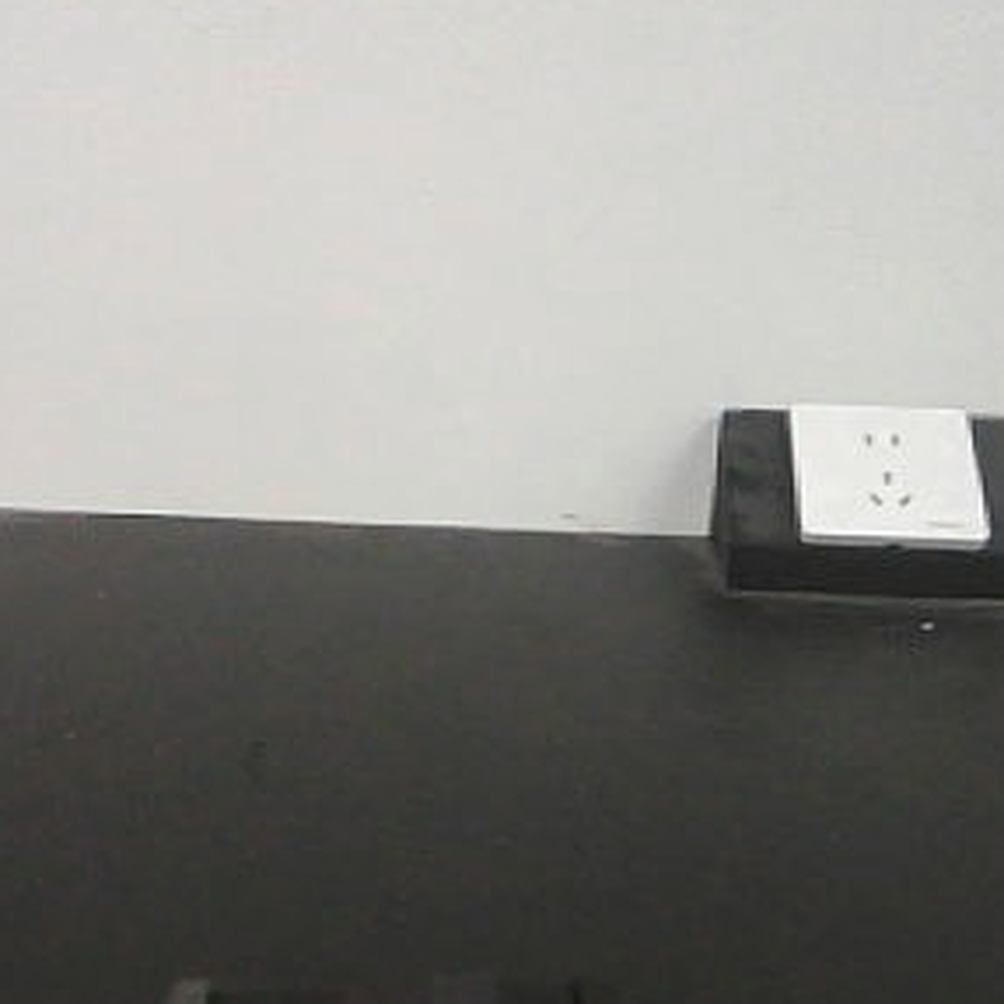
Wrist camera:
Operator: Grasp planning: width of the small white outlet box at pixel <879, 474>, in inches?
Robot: 3.4 inches
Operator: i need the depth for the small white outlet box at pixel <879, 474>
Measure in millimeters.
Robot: 810 millimeters
